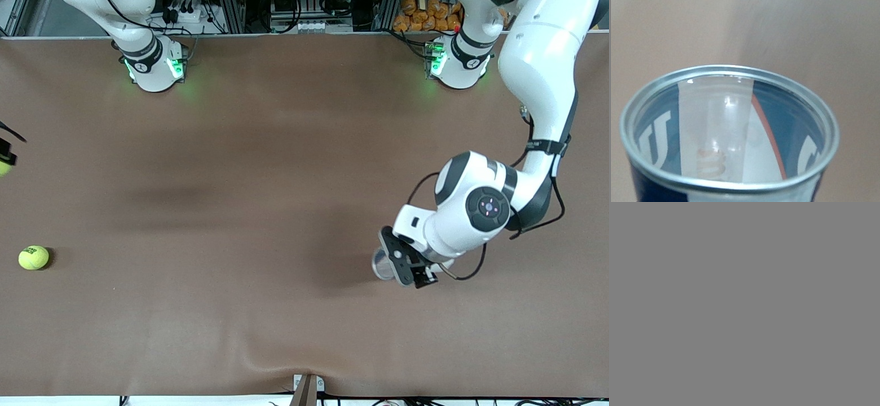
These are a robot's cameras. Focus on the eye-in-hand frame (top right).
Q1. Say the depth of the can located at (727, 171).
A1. 0.166 m

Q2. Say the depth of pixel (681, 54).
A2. 0.336 m

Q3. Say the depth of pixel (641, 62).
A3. 0.336 m

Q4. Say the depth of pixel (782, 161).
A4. 0.154 m

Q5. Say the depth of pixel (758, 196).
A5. 0.081 m

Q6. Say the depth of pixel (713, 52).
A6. 0.336 m

